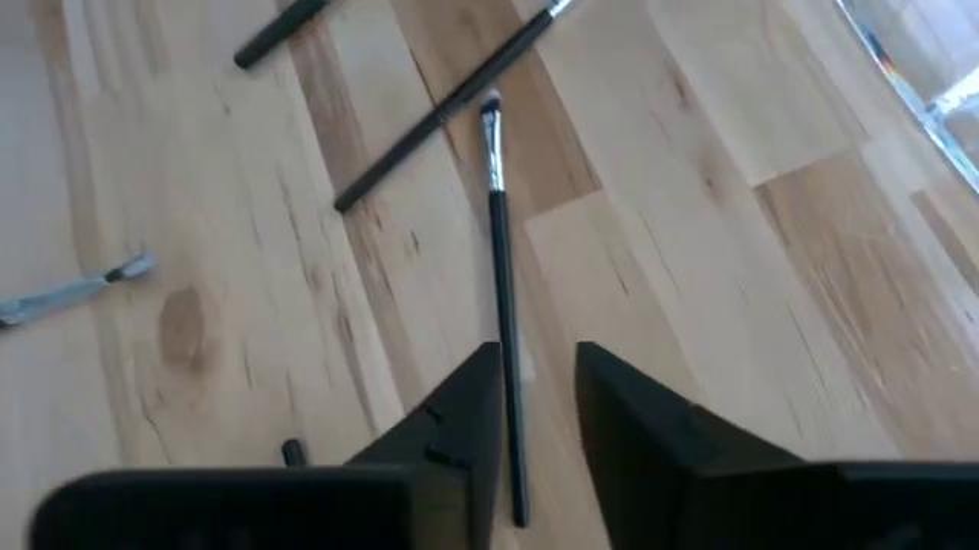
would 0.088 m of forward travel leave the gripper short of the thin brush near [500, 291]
No.
